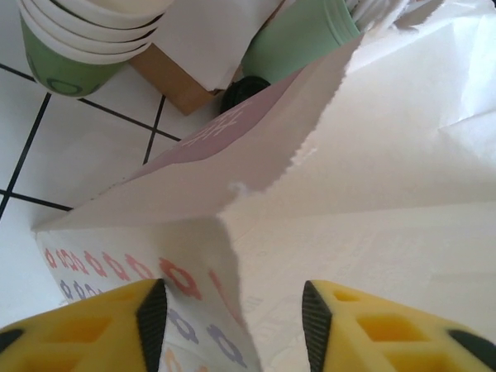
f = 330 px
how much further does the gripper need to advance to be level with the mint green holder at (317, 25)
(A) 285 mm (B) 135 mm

A

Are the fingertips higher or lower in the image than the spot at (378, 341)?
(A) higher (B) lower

A

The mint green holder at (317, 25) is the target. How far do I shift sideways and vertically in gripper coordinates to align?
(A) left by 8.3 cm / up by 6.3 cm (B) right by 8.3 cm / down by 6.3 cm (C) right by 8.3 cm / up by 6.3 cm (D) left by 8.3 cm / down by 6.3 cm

C

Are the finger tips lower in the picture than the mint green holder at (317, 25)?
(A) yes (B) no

A

